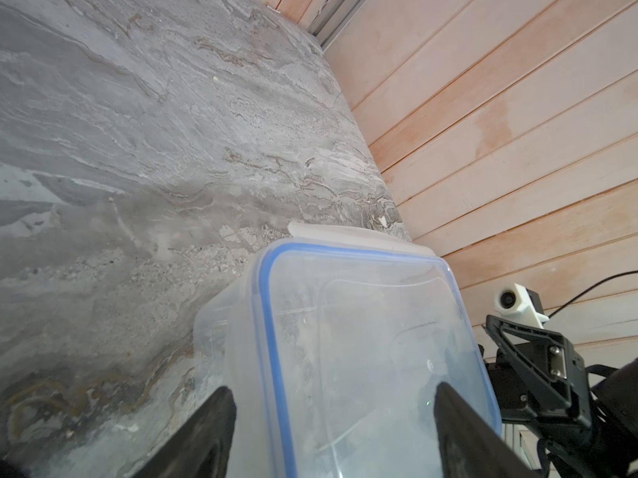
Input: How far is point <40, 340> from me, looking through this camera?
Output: It's about 12.3 cm away.
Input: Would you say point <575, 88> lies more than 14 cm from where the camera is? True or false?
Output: True.
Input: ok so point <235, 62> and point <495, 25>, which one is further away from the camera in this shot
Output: Point <495, 25> is further away.
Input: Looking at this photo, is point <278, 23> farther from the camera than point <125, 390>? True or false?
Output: True.
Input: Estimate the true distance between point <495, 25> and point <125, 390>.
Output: Roughly 54.5 cm in a straight line.
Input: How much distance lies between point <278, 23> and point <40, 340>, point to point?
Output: ~41.6 cm
